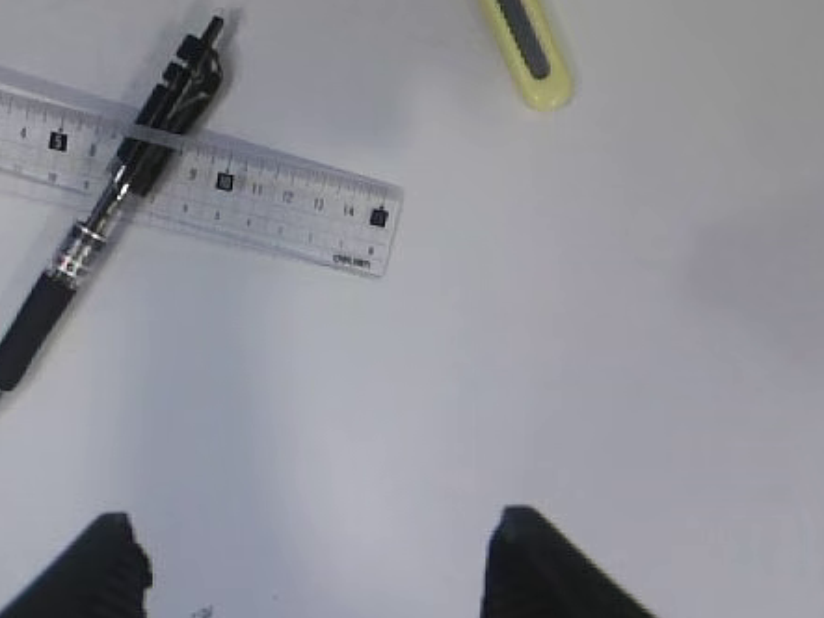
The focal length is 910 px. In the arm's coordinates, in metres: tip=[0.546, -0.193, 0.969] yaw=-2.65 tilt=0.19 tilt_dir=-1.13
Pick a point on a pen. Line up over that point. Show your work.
Pen: at (192, 77)
Spot straight below the gripper: (294, 295)
Error right in the picture ≈ -0.030 m
Error up in the picture ≈ 0.067 m
Picture right, in the arm's axes = (cos(yaw), sin(yaw)) = (cos(-2.65), sin(-2.65)) = (-0.882, -0.472)
Picture up, in the arm's axes = (-sin(yaw), cos(yaw)) = (0.472, -0.882)
Move = error right × picture right + error up × picture up = -0.030 × (-0.882, -0.472) + 0.067 × (0.472, -0.882) = (0.058, -0.045) m
Goal = tip + move = (0.546, -0.193) + (0.058, -0.045) = (0.604, -0.238) m
Distance to move = √(0.058² + (-0.045)²) = 0.073 m
Lined up before the move (within 0.02 m)? 0.073 ≥ 0.02, so no
